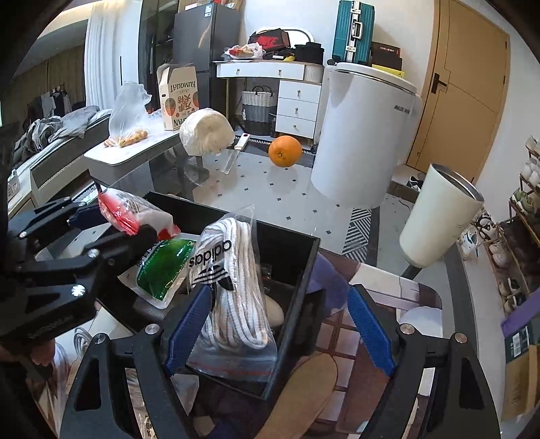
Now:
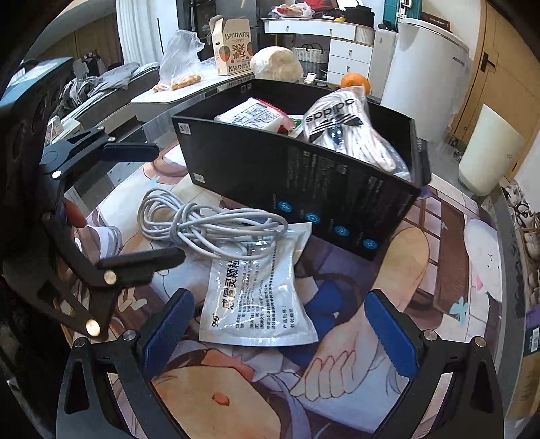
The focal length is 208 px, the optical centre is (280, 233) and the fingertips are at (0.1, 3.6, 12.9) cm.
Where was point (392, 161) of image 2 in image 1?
[263, 334]
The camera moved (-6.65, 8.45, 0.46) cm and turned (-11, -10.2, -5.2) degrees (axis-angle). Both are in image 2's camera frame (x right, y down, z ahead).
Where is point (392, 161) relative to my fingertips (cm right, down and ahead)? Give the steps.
In image 1: (263, 334)
Lens distortion: too large to triangulate
Estimated depth ≈ 11.5 cm
Right of the camera ≈ 7.3 cm
Down from the camera ≈ -4.7 cm
From the fingertips = (right, down, depth) - fingertips = (7.3, -4.7, 11.5) - (0.1, 3.6, 12.9) = (7.2, -8.3, -1.4) cm
Between the fingers? no
